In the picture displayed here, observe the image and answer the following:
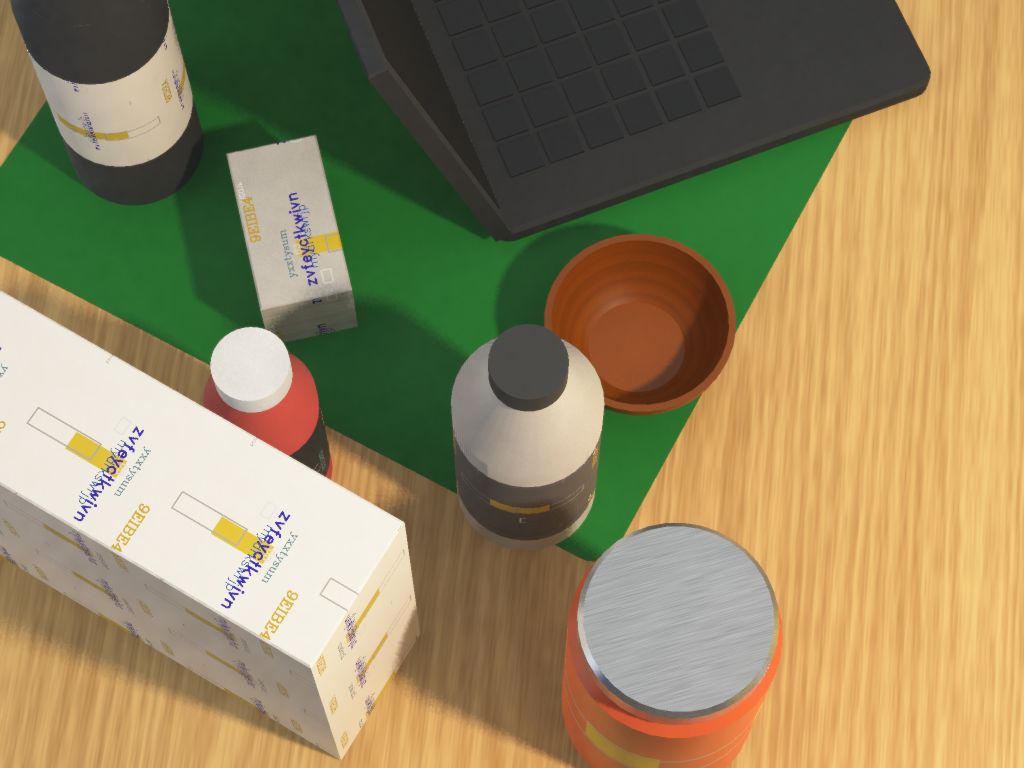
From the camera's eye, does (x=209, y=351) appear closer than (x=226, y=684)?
No

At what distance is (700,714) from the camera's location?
0.841 metres

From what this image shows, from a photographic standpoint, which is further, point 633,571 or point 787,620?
point 787,620

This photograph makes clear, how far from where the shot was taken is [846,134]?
1071mm

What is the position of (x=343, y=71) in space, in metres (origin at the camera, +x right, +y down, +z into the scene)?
(-0.077, -0.143, 1.081)

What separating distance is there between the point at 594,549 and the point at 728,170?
188 mm

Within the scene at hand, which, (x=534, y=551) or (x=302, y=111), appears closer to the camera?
(x=534, y=551)

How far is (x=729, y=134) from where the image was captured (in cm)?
105.7

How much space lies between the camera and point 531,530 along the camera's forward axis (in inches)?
38.34

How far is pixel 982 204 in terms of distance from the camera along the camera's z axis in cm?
105.8

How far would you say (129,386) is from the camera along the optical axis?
85.8 centimetres

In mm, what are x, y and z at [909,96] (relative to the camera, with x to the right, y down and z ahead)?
(180, -130, 1071)

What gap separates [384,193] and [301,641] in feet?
0.962

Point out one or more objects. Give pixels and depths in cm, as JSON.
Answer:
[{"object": "bottle", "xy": [526, 438], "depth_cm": 89.5}, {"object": "jar", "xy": [669, 650], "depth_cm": 84.8}]

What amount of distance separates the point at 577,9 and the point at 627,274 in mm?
133

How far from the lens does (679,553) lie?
0.860m

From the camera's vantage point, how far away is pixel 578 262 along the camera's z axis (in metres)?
1.012

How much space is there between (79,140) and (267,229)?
88mm
